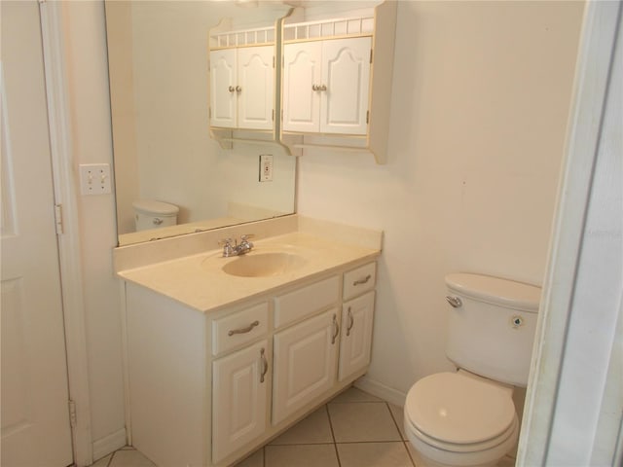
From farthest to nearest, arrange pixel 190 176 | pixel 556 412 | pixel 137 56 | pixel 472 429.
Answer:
pixel 190 176, pixel 137 56, pixel 472 429, pixel 556 412

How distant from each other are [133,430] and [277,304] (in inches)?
34.9

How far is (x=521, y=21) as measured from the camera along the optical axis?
1.86 meters

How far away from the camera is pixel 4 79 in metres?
1.55

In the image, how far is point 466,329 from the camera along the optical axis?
6.59ft

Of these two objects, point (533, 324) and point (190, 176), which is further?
point (190, 176)

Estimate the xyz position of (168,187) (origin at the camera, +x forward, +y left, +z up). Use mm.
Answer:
(2160, 667, 216)

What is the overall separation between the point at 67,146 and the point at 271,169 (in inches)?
45.7

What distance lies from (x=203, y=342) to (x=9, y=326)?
2.36 feet

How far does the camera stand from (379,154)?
226 cm

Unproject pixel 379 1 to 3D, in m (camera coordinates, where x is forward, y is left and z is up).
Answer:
(2.20, -0.32, 1.11)

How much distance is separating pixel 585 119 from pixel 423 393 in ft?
5.22

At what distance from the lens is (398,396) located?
251cm

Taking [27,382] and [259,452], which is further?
[259,452]

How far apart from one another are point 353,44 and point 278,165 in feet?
2.71

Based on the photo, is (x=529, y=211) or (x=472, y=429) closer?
(x=472, y=429)

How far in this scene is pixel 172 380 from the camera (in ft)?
5.89

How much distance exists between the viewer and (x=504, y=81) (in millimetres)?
1939

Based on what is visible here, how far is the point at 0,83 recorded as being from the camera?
154 cm

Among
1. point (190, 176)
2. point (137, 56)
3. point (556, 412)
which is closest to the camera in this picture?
point (556, 412)

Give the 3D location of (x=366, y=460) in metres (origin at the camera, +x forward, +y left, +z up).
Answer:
(2.09, -0.25, -1.03)

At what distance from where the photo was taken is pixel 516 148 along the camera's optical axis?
1952mm

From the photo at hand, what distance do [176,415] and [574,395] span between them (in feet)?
5.48
